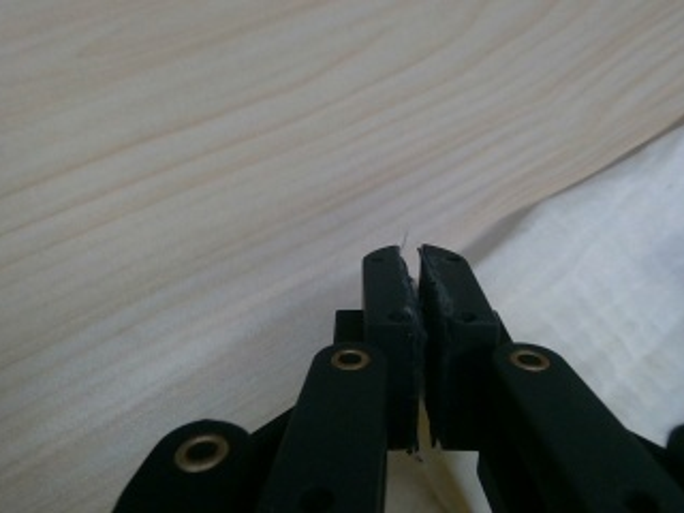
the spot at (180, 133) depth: 162 millimetres
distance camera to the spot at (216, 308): 135 millimetres
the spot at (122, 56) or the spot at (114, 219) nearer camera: the spot at (114, 219)
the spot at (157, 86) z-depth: 172 millimetres
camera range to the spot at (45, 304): 135 millimetres
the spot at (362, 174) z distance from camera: 155 millimetres
